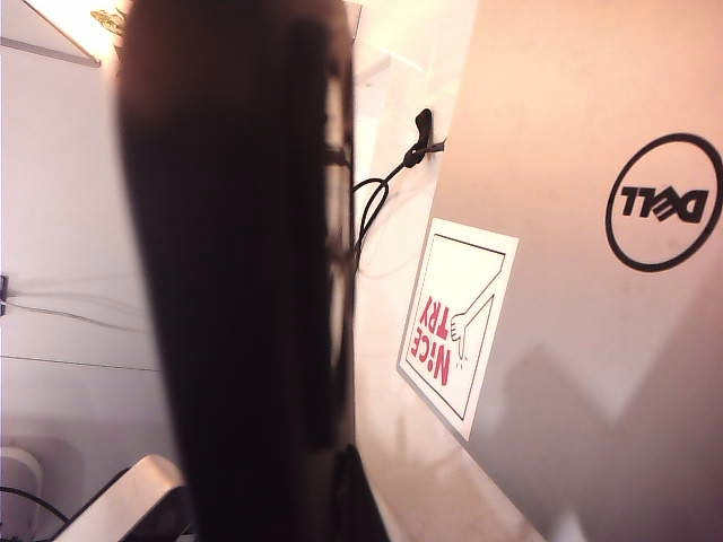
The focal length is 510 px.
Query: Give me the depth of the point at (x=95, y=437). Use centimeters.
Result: 113.8 cm
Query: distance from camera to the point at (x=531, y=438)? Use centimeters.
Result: 18.4 cm
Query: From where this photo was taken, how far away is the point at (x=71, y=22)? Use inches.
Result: 32.1 in
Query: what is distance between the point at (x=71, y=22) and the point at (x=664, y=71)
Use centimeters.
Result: 92.8 cm
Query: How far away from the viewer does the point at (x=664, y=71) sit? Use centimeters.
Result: 15.4 cm
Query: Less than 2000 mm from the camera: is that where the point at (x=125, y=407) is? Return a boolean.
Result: true
